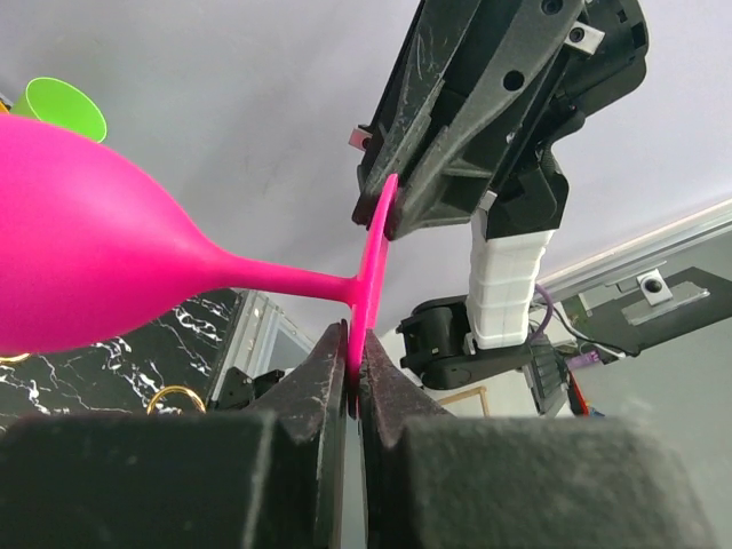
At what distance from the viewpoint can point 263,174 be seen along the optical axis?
28.01 inches

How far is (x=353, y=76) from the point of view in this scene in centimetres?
60.3

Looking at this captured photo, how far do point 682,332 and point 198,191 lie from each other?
82.4cm

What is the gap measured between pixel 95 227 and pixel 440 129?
0.429 ft

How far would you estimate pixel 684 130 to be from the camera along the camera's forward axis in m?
0.639

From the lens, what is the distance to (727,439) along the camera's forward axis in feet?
7.196

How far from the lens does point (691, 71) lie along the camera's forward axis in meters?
0.582

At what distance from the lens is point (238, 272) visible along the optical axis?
5.35 inches

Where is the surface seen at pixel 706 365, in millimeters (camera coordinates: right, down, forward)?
(1882, 474, 2387)

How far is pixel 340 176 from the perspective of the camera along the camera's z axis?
0.710 meters

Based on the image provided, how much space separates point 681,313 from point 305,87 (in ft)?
2.269

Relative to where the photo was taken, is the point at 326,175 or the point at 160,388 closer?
the point at 160,388

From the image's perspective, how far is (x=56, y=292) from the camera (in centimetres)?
10.7

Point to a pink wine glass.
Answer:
[92, 252]

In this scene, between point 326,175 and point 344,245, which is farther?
point 344,245

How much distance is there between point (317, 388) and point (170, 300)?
61 millimetres

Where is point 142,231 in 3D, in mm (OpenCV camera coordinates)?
(-56, -12, 116)

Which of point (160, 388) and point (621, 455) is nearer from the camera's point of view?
point (621, 455)
